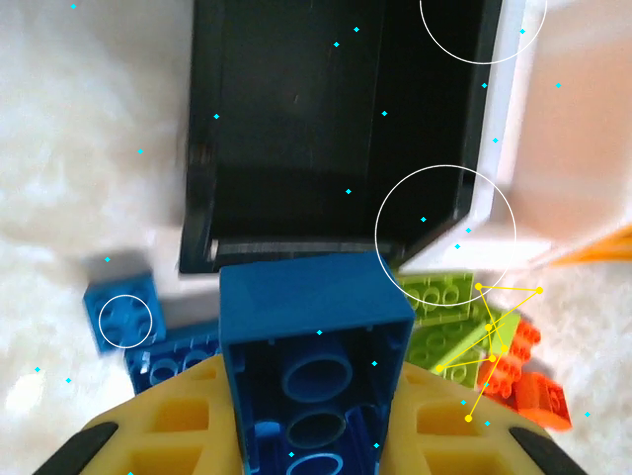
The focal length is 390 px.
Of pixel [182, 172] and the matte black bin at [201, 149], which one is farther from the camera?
pixel [182, 172]
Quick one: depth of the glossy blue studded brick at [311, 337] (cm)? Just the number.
6.4
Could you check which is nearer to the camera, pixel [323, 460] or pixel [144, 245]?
pixel [323, 460]
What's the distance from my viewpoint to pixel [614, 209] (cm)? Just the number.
22.3
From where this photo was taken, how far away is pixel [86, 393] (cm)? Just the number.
20.4
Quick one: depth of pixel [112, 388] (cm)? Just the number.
20.9
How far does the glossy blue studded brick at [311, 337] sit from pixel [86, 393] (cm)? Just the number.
19.5
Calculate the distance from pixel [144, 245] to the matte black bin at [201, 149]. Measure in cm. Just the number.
9.3
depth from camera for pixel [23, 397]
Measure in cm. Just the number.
19.4
